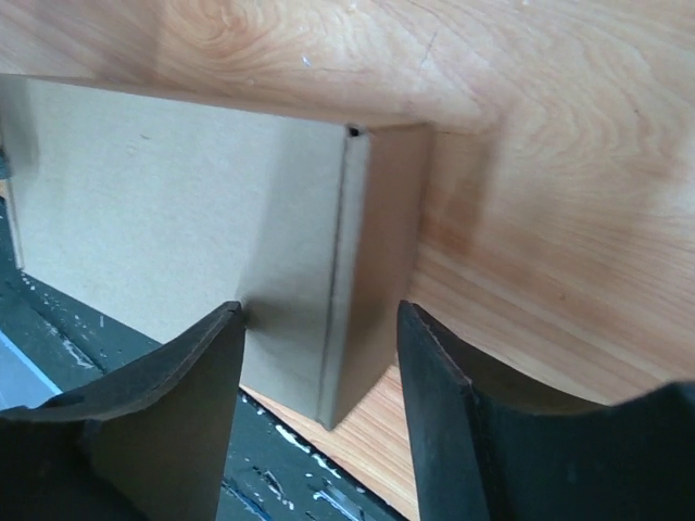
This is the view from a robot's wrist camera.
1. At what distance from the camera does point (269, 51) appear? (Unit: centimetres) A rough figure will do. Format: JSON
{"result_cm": 18}
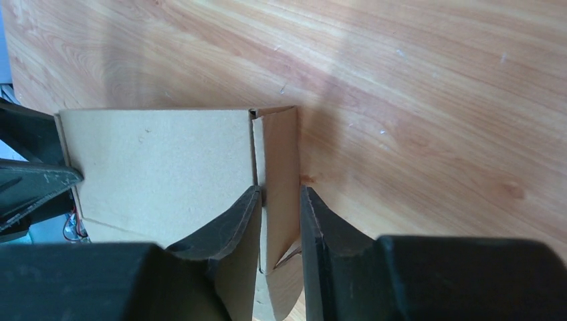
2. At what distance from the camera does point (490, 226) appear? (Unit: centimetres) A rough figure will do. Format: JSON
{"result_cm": 14}
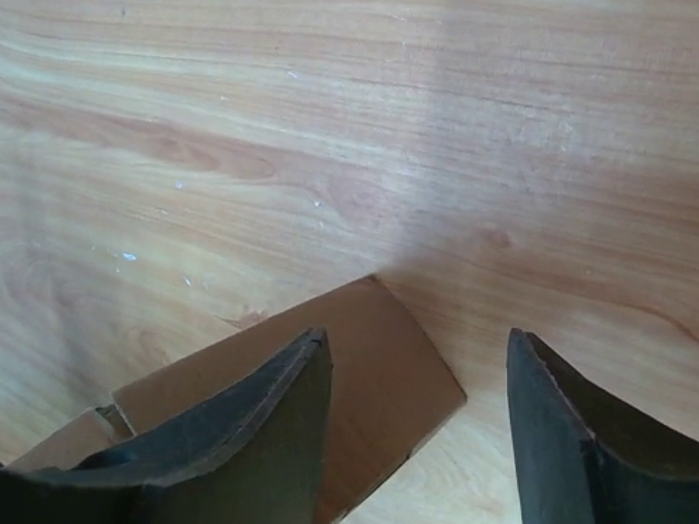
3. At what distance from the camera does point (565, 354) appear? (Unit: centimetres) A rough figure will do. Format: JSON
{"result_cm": 16}
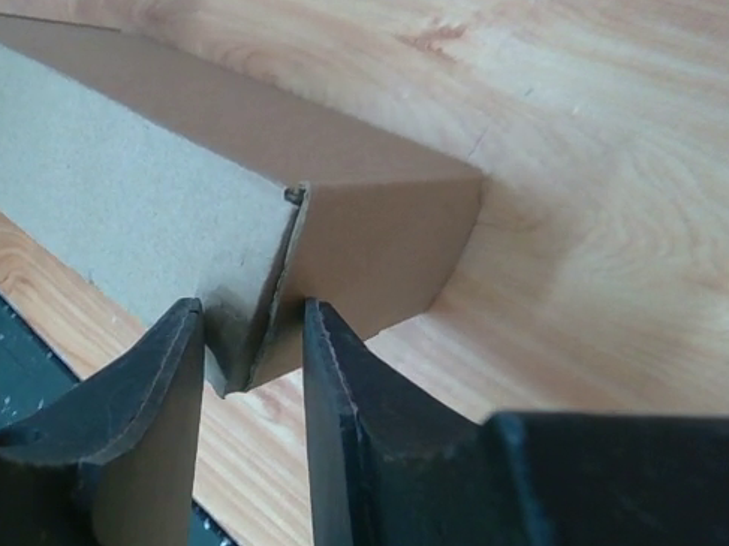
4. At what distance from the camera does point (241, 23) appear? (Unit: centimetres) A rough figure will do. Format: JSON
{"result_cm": 25}
